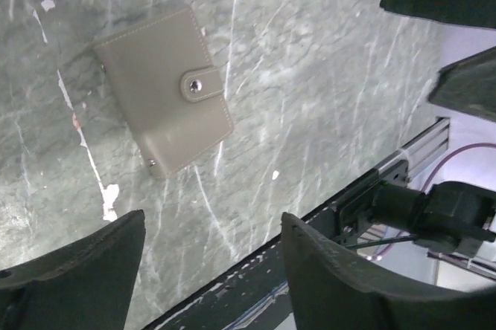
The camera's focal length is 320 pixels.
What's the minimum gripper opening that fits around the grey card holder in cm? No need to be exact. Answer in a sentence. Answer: I'd put it at 8 centimeters.
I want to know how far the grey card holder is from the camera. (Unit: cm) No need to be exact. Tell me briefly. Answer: Looks like 23 centimeters.
